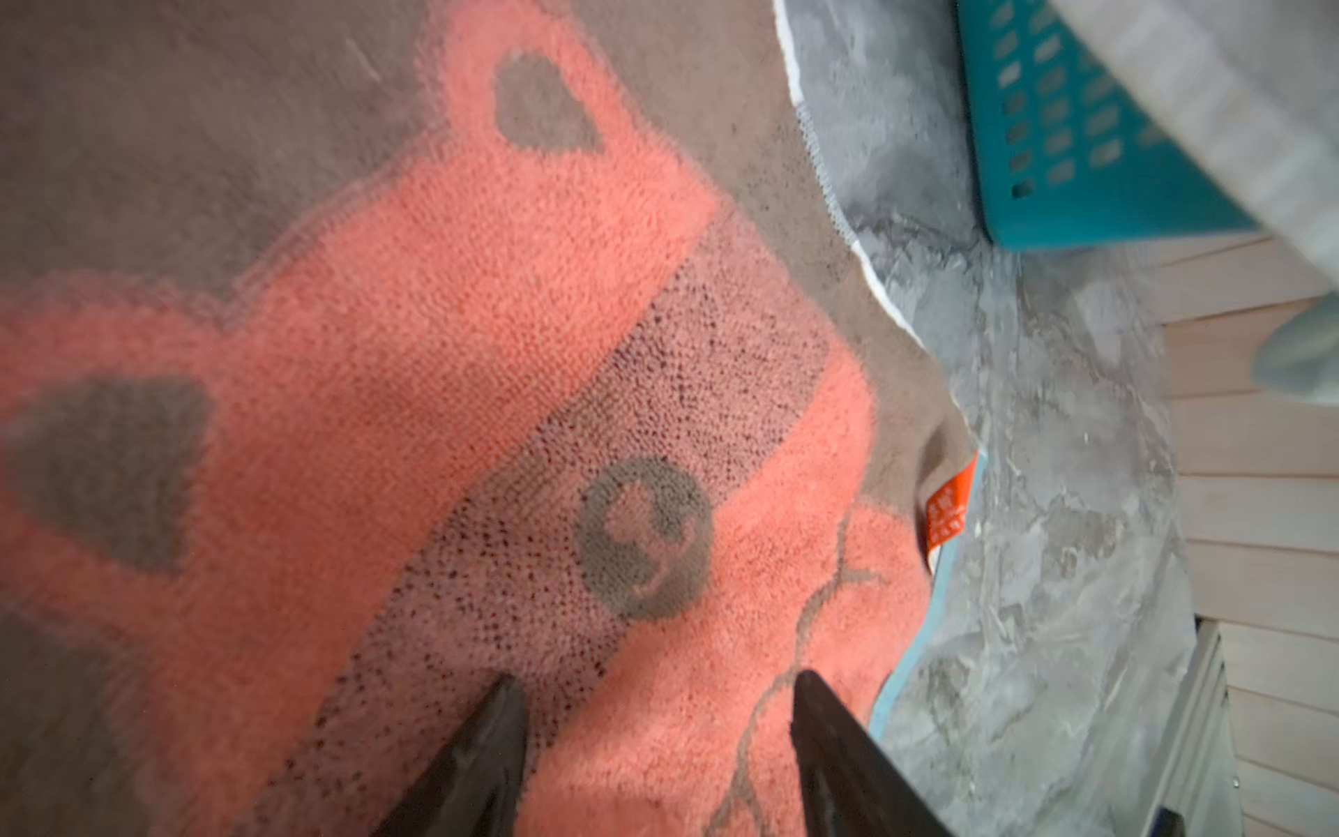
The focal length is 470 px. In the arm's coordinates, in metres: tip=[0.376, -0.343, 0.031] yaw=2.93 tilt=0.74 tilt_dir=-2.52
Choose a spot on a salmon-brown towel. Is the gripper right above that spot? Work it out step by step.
Salmon-brown towel: at (467, 385)
Where the gripper would land: (628, 681)
Gap right in the image: about -0.035 m
Gap up in the image: about 0.058 m
Image right, in the arm's axes = (cos(yaw), sin(yaw)) = (cos(2.93), sin(2.93)) = (-0.978, 0.210)
Image up, in the arm's axes = (-sin(yaw), cos(yaw)) = (-0.210, -0.978)
Move = gap right * image right + gap up * image up = -0.035 * (-0.978, 0.210) + 0.058 * (-0.210, -0.978) = (0.022, -0.064) m
New position = tip + move = (0.376, -0.343) + (0.022, -0.064) = (0.398, -0.407) m
Distance to move = sqrt(0.022^2 + (-0.064)^2) = 0.068 m
Lined up (within 0.02 m)? 0.068 >= 0.02, so no
